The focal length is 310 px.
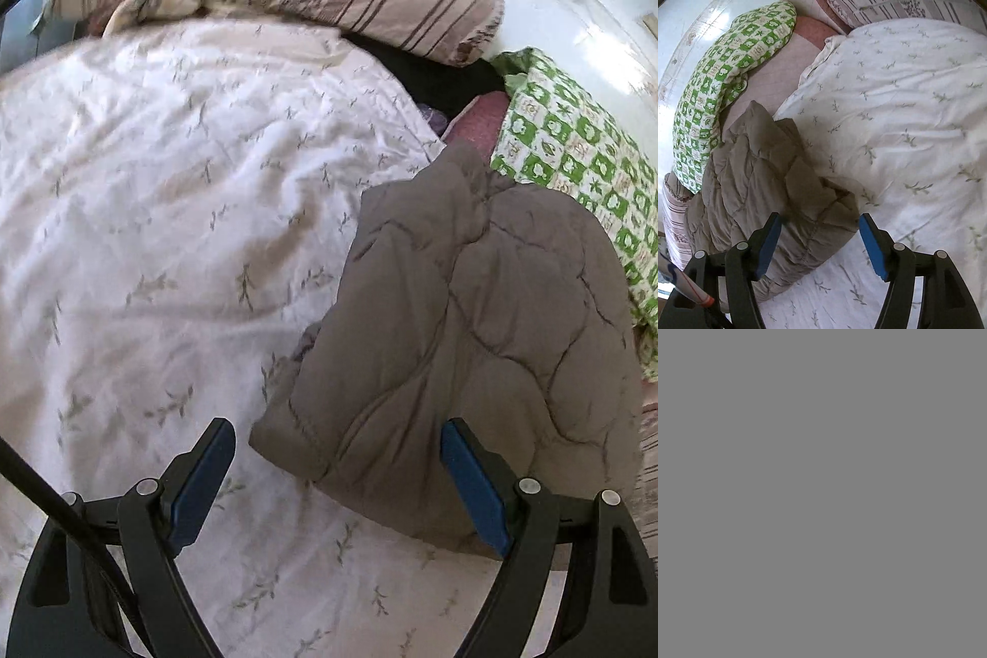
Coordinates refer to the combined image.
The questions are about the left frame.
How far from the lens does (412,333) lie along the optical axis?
0.414 ft

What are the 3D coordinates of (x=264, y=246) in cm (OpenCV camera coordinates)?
(-3.9, -5.0, 18.0)

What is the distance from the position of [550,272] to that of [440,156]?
11.1 cm

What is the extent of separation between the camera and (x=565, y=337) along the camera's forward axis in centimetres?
14.0

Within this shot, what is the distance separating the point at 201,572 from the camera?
0.10 m

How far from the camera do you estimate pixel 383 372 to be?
11.9 cm

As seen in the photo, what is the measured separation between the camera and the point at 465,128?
1.264ft

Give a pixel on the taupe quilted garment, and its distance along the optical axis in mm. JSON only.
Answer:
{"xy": [483, 324], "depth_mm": 143}

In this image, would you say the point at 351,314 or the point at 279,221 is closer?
the point at 351,314

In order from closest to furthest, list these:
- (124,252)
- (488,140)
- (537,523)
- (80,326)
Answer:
(537,523) → (80,326) → (124,252) → (488,140)

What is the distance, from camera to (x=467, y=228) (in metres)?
0.16

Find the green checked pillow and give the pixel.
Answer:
(610,203)

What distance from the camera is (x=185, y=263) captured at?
15.1cm

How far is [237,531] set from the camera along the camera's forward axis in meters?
0.12

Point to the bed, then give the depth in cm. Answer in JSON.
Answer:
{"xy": [113, 228], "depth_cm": 13.6}

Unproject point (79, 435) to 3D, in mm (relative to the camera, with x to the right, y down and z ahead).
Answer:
(-105, 43, 94)

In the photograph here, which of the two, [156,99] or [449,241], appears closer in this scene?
[449,241]

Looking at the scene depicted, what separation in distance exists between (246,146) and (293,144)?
4.8 cm

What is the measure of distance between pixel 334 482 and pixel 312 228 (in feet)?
0.55

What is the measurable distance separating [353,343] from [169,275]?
0.329 feet
